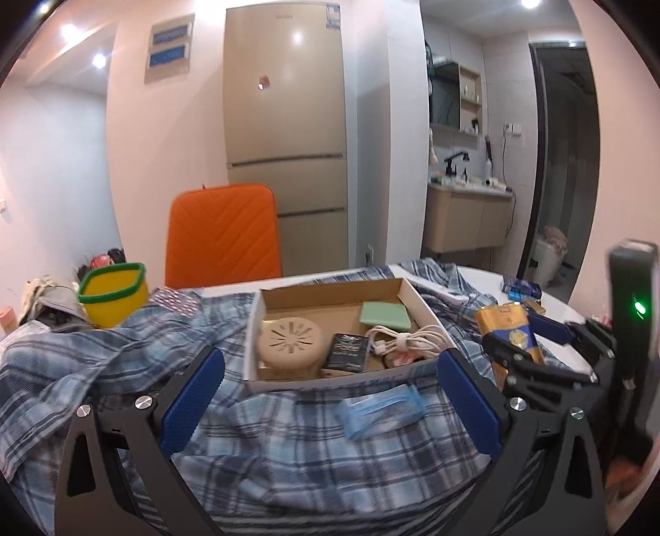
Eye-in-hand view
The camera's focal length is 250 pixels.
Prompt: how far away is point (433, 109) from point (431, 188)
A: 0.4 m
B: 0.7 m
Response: B

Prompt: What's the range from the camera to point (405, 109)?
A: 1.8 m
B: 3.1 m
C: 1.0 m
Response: C

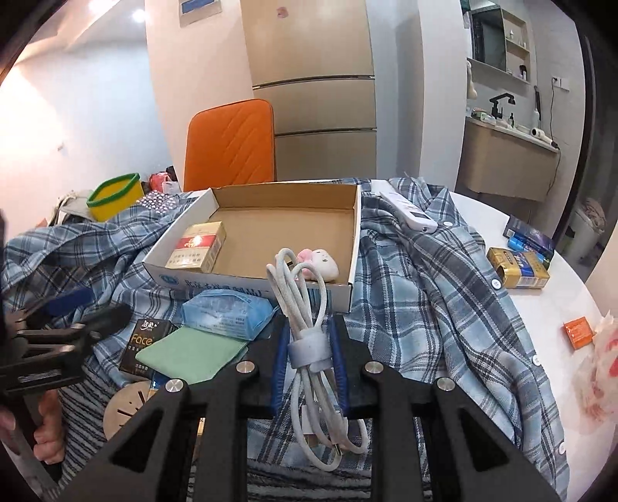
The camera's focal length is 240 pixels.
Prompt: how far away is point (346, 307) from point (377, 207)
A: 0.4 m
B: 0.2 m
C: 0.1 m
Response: B

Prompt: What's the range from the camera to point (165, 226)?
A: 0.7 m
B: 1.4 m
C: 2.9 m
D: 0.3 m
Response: D

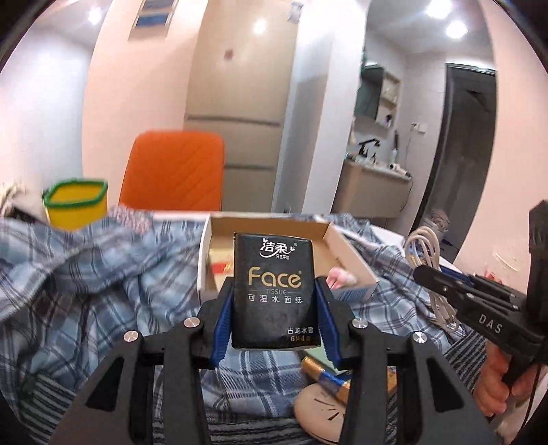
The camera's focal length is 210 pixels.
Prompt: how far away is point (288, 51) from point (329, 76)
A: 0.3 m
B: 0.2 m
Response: A

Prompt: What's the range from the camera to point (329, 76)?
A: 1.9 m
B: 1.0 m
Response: B

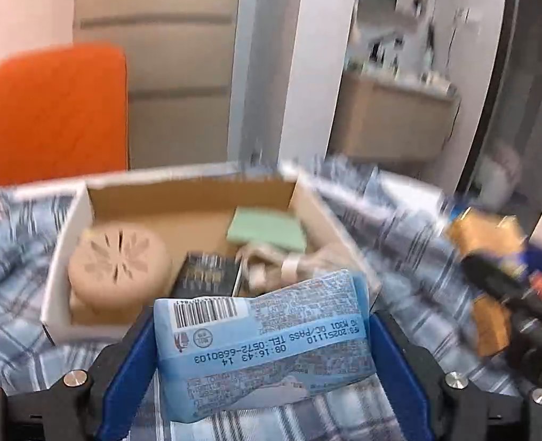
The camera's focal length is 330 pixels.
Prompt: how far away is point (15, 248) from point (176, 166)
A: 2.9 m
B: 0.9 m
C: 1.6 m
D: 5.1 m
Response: B

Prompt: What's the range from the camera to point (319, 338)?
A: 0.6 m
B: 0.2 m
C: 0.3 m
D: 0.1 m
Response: D

